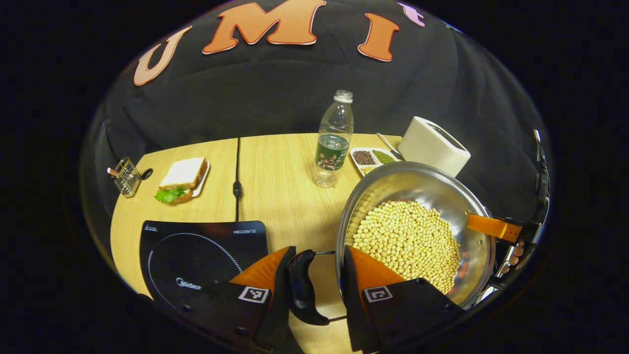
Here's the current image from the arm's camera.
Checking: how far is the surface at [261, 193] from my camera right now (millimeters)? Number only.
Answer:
310
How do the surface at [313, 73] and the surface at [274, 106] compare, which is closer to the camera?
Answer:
surface at [313, 73]
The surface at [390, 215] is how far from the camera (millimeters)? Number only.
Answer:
200
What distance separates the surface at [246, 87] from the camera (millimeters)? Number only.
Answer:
366
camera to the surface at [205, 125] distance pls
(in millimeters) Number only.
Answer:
415
